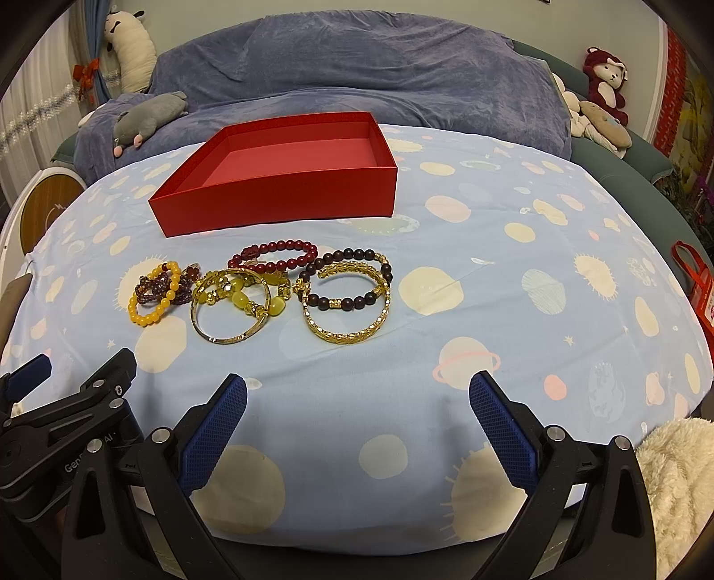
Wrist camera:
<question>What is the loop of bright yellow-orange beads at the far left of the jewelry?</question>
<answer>A beaded bracelet</answer>
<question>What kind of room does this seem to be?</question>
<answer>A living room</answer>
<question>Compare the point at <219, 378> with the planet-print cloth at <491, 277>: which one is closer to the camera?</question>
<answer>The point at <219, 378></answer>
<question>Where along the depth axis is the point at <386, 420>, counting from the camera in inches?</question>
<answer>5.3 inches</answer>
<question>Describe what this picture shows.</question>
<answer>Several beaded and gold-coloured bracelets lie near an open red box on a light blue patterned cloth, with gripper jaws in the foreground and a covered sofa with plush toys behind.</answer>
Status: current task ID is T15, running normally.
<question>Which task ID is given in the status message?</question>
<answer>The current task ID is T15.</answer>
